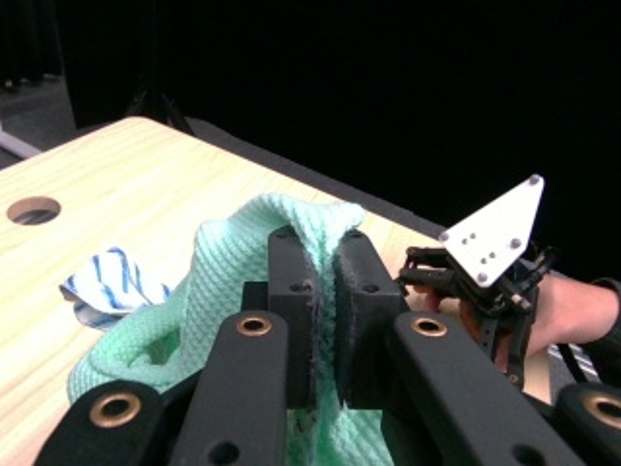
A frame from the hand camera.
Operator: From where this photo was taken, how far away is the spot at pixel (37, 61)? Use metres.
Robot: 2.035
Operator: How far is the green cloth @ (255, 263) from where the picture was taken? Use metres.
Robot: 0.125
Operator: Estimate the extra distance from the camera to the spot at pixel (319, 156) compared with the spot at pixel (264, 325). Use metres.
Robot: 1.415
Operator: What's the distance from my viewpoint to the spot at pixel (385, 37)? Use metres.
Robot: 1.204
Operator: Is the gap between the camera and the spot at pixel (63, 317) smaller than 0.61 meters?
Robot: yes
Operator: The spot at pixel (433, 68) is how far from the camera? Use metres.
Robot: 1.190
